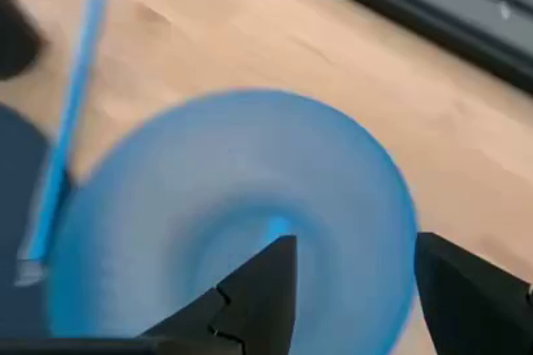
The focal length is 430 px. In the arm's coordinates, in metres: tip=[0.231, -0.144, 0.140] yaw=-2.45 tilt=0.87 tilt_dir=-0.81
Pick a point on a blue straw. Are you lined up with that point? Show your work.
Blue straw: pixel (46, 196)
Spot straight below the gripper: (353, 331)
Offset right in the image: about -0.197 m
Offset up in the image: about 0.085 m
Image right, in the arm's axes = (cos(yaw), sin(yaw)) = (cos(-2.45), sin(-2.45)) = (-0.770, -0.638)
Image up, in the arm's axes = (-sin(yaw), cos(yaw)) = (0.638, -0.770)
Move = offset right * image right + offset up * image up = -0.197 * (-0.770, -0.638) + 0.085 * (0.638, -0.770) = (0.206, 0.060) m
Goal = tip + move = (0.231, -0.144) + (0.206, 0.060) = (0.437, -0.084) m
Distance to move = sqrt(0.206^2 + 0.060^2) = 0.215 m
Lined up (within 0.02 m)? 0.215 >= 0.02, so no
